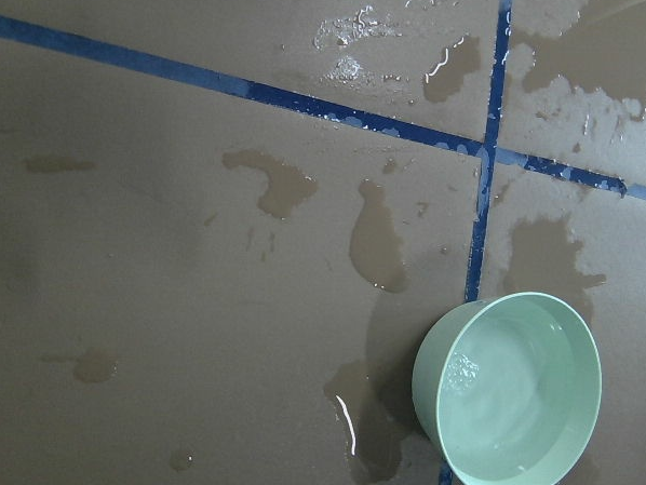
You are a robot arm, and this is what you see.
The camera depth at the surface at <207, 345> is 10.4 inches.
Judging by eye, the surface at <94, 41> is 9.5 inches from the camera.
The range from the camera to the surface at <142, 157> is 9.9 inches.
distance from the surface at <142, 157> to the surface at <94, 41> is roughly 2.3 inches
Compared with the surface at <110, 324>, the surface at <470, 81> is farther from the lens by 3.0 inches.
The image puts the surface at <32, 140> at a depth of 9.2 inches.
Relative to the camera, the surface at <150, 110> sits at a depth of 9.9 inches.
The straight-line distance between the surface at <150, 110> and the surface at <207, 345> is 4.8 inches.
